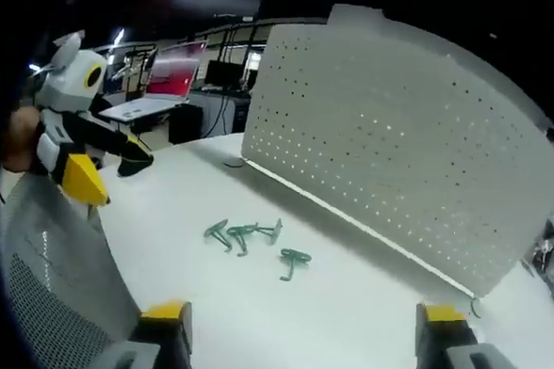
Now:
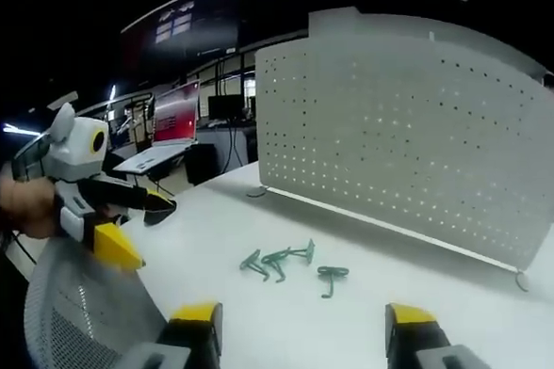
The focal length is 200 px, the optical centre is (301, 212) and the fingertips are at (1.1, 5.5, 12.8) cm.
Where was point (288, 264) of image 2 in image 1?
[253, 240]
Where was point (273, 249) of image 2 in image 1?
[241, 222]
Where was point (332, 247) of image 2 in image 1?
[298, 231]
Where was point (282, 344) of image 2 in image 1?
[235, 321]
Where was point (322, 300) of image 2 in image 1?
[281, 283]
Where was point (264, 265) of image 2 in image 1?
[228, 237]
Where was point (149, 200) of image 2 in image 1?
[127, 147]
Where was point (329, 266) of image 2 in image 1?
[292, 250]
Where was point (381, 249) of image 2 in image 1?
[344, 244]
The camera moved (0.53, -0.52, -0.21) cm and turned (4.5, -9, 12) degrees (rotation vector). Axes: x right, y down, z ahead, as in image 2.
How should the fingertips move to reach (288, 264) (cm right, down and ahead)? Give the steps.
In image 1: (253, 240)
Lens distortion: small
Without the rotation = (253, 240) rotated by (-4.5, 9, -12) degrees = (293, 261)
Disparity in x = 293 - 288 = 5 px, too small to triangulate
Depth by eye ~ 29.9 cm
Right of the camera = (x - centre x) * depth / focal length = (288 - 301) * 29.9 / 200 = -1.9 cm
Down from the camera = (y - centre y) * depth / focal length = (264 - 212) * 29.9 / 200 = 7.8 cm
From the fingertips = (right, down, depth) - fingertips = (-1.9, 7.8, 29.9) - (1.1, 5.5, 12.8) = (-3.0, 2.3, 17.1) cm
Between the fingers? no
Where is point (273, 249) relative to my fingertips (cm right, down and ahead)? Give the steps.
In image 1: (241, 222)
Lens distortion: small
Without the rotation = (241, 222) rotated by (-4.5, 9, -12) degrees = (278, 246)
Disparity in x = 278 - 273 = 5 px, too small to triangulate
Depth by eye ~ 32.8 cm
Right of the camera ~ -4.6 cm
Down from the camera ~ 6.3 cm
From the fingertips = (right, down, depth) - fingertips = (-4.6, 6.3, 32.8) - (1.1, 5.5, 12.8) = (-5.7, 0.8, 20.0) cm
Between the fingers? no
